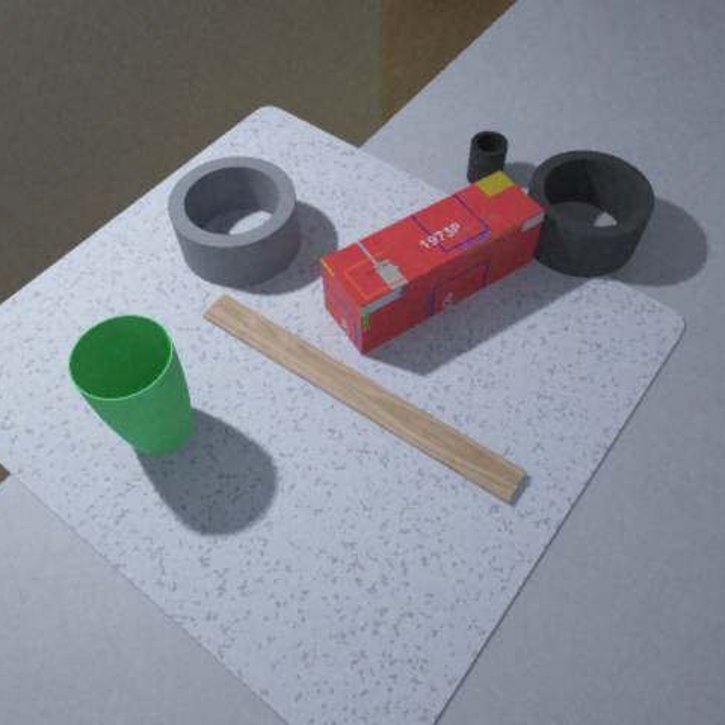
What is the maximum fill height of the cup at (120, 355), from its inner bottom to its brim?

9 centimeters

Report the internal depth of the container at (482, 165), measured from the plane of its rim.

4 centimeters

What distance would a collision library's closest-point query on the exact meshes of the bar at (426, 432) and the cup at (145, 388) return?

6 centimeters

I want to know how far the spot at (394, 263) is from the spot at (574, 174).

20 centimeters

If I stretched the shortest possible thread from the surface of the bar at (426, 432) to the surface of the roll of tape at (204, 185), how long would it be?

1 centimeter

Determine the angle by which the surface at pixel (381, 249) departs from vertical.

90 degrees

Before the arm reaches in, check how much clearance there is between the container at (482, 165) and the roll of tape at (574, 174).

4 centimeters

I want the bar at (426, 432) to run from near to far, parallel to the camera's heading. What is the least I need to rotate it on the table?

53 degrees

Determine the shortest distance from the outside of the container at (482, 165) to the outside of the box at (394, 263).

4 centimeters

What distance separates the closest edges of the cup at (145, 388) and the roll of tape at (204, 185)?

10 centimeters

